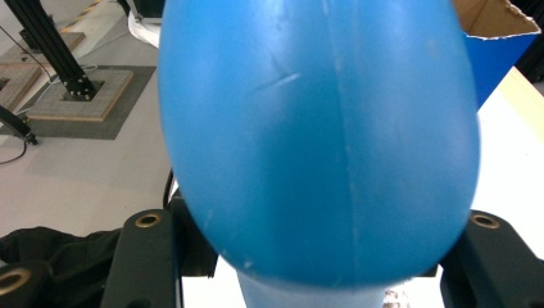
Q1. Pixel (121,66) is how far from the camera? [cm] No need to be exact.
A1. The camera is 169 cm from pixel (121,66).

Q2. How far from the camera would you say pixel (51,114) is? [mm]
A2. Its depth is about 1394 mm.

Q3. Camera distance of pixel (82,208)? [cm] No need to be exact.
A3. I'd say 109 cm.

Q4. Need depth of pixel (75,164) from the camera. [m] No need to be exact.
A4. 1.23 m, roughly.

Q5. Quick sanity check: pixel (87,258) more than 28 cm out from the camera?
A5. Yes.

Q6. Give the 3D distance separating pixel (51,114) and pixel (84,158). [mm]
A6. Straight line: 370 mm.

